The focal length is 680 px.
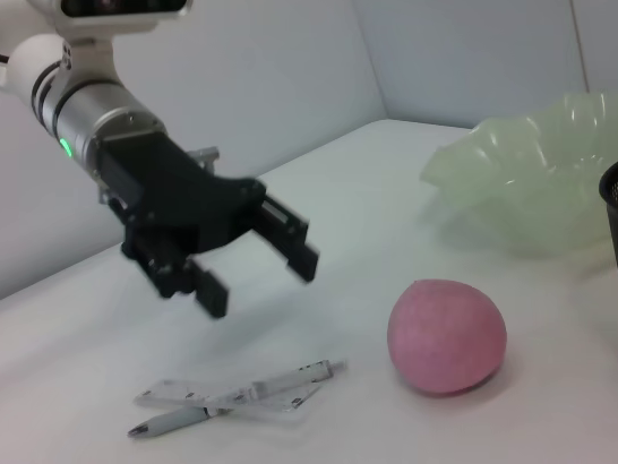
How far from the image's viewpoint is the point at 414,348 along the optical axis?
370mm

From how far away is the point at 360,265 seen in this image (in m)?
0.574

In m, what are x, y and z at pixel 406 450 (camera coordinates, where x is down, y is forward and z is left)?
(0.114, 0.359, -0.051)

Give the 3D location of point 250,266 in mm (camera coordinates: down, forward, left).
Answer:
(33, 649, 55)

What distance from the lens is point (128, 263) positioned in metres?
0.772

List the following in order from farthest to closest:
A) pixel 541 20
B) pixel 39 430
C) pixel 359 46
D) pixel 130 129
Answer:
pixel 359 46 → pixel 541 20 → pixel 39 430 → pixel 130 129

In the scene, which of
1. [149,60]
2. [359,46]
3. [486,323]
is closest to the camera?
[486,323]

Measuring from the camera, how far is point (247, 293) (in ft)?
1.966

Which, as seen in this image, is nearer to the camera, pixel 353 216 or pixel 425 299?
pixel 425 299

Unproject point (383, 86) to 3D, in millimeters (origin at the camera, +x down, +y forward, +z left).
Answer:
(-206, 967, -105)

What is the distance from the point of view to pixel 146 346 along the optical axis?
569 mm

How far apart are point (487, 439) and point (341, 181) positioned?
1.563ft

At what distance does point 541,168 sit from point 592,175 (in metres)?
0.046

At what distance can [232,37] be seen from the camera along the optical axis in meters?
0.867

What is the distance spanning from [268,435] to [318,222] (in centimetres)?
31.6

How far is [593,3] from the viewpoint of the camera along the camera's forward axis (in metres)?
0.583

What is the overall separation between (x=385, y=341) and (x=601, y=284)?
0.464ft

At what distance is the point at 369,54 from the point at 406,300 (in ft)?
2.105

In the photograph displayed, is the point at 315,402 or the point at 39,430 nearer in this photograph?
the point at 315,402

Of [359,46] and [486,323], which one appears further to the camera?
[359,46]

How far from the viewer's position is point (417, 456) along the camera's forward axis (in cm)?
35.3

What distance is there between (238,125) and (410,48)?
24.1 cm

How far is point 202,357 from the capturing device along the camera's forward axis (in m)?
0.522
